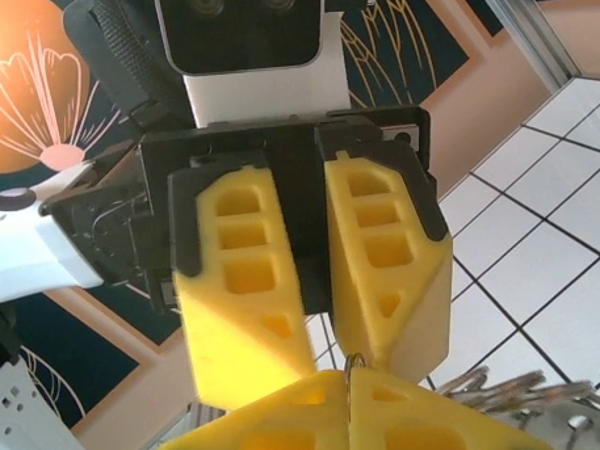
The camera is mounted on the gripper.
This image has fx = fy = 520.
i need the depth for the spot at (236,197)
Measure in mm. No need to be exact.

Along the camera's viewing axis, the spot at (236,197) is 135 mm out.

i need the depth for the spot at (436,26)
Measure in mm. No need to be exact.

Along the camera's viewing axis, the spot at (436,26) is 723 mm out.

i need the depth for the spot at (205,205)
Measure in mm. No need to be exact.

Along the camera's viewing axis, the spot at (205,205) is 130 mm out.

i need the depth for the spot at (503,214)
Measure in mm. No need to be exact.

Along the camera's viewing axis, the spot at (503,214) is 607 mm out.

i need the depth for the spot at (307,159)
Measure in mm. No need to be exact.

Along the camera's viewing axis, the spot at (307,159) is 160 mm out.

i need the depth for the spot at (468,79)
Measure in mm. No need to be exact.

Along the camera's viewing axis, the spot at (468,79) is 752 mm out.

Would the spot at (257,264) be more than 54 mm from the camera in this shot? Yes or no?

Yes

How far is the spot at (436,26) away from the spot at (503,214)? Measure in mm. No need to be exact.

The vector from the spot at (436,26) to the spot at (503,214) has a length of 301 mm.

